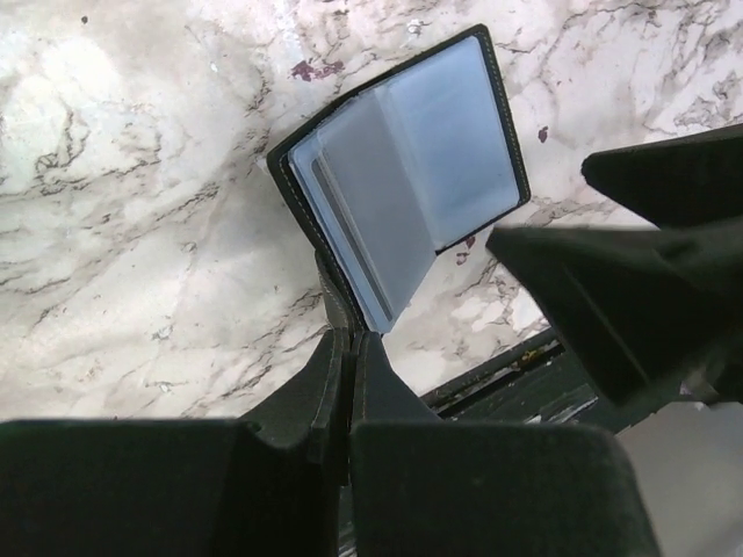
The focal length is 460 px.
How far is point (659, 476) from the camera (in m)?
0.481
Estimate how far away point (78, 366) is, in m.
0.210
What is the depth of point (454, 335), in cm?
30.2
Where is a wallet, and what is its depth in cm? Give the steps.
Location: (409, 163)
Edge pixels: (362, 85), (446, 249)
Size in pixels = √((446 - 362)² + (249 - 85)²) = 184 px
True size ≈ 10.2 cm
Distance from the camera = focal length × true size / size in pixels = 460 × 10.2 / 184 = 25.5 cm
